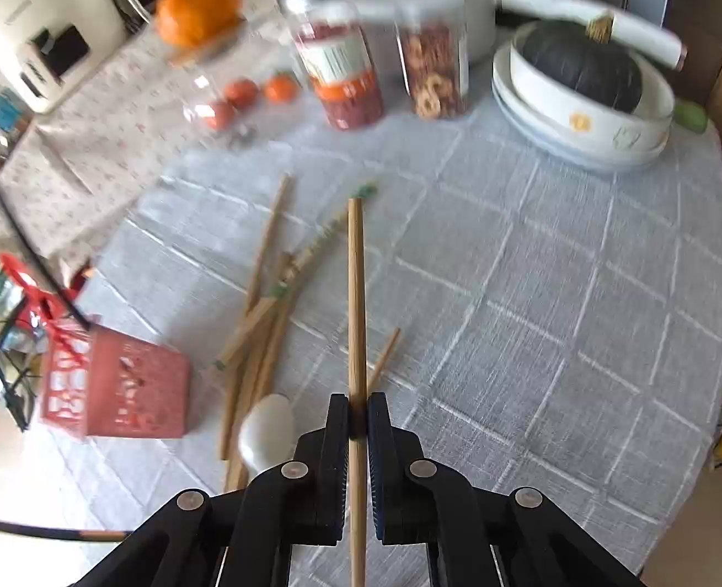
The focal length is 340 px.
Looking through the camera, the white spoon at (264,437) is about 19.9 cm away.
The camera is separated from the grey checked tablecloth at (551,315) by 19.6 cm.
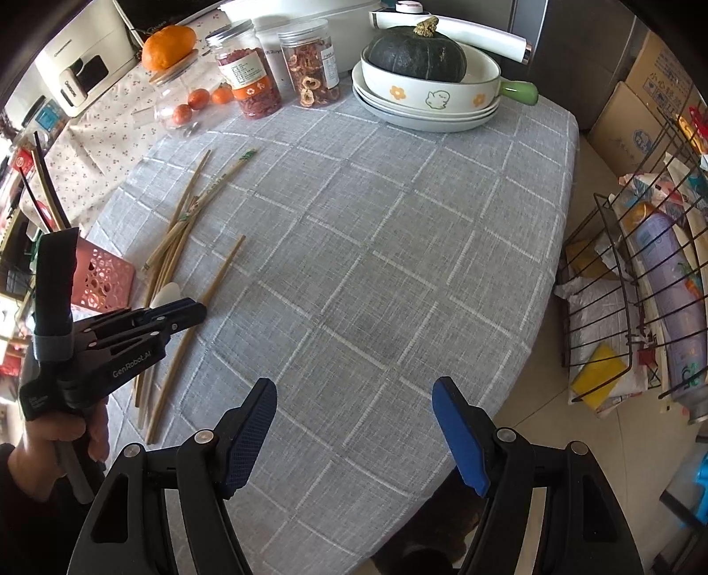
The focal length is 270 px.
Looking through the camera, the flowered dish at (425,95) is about 18.4 cm away.
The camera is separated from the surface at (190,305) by 20.3 cm.
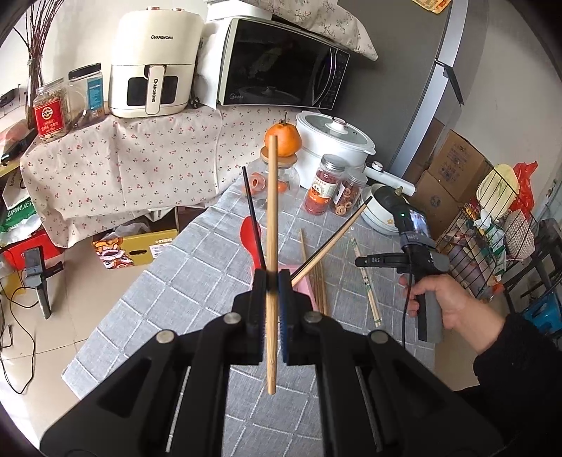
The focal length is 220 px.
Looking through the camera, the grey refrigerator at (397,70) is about 57.5 cm away.
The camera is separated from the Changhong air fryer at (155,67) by 31.5 cm.
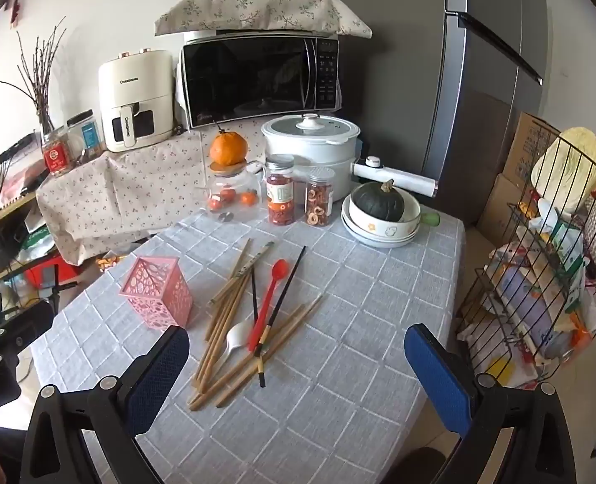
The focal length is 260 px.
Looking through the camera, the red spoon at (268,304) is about 38.7 cm away.
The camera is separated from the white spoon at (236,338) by 34.4 cm.
